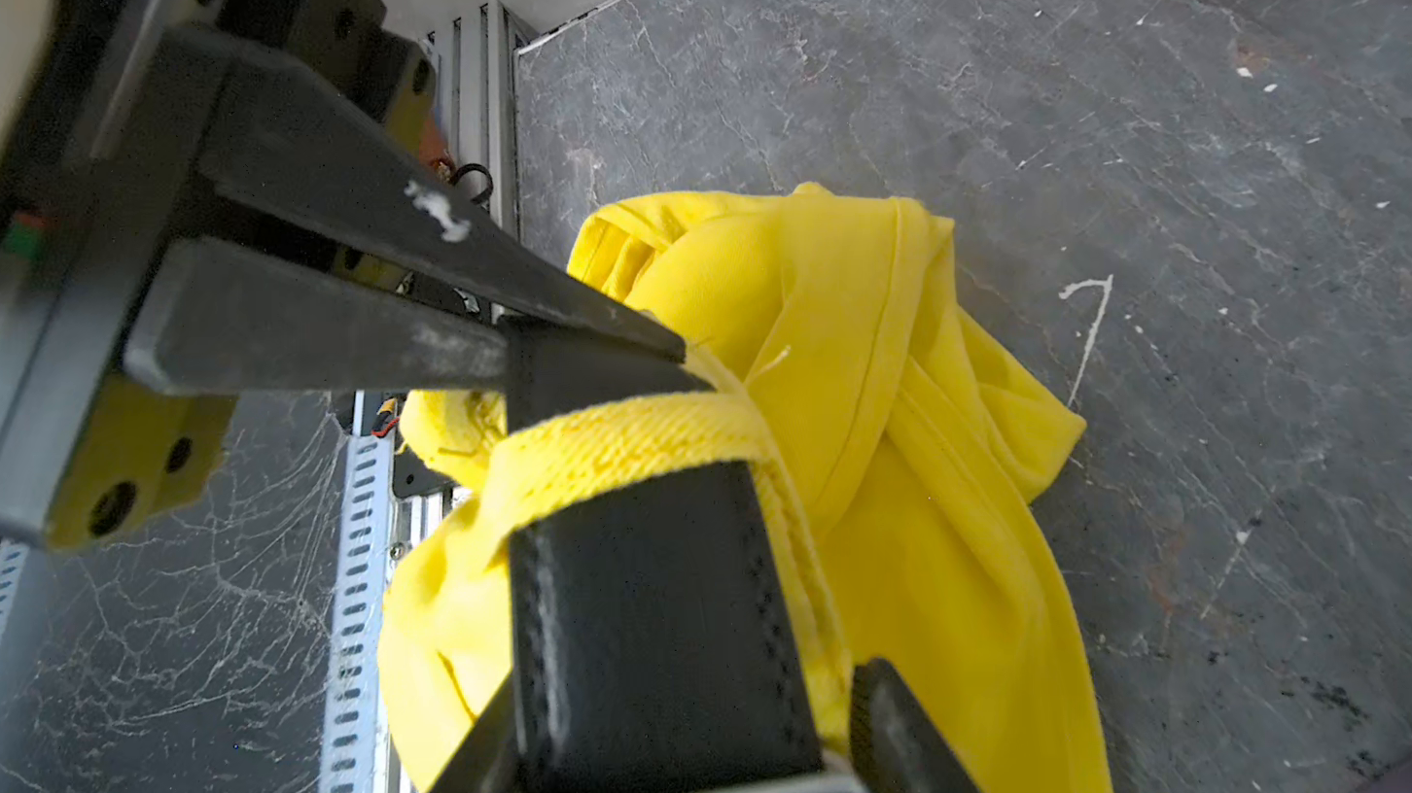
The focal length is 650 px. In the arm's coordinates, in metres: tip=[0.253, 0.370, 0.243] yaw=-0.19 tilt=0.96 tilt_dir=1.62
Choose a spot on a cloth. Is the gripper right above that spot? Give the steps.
Cloth: pixel (904, 437)
Spot straight below the gripper: (716, 687)
Offset right in the picture ≈ 0.024 m
Offset up in the picture ≈ 0.086 m
Picture right, in the arm's axes = (cos(yaw), sin(yaw)) = (cos(-0.19), sin(-0.19)) = (0.982, -0.189)
Picture up, in the arm's axes = (-sin(yaw), cos(yaw)) = (0.189, 0.982)
Move = offset right · picture right + offset up · picture up = 0.024 · (0.982, -0.189) + 0.086 · (0.189, 0.982) = (0.040, 0.080) m
Goal = tip + move = (0.253, 0.370) + (0.040, 0.080) = (0.293, 0.450) m
Length of the move = √(0.040² + 0.080²) = 0.089 m
Lined up (within 0.02 m)? 0.089 ≥ 0.02, so no
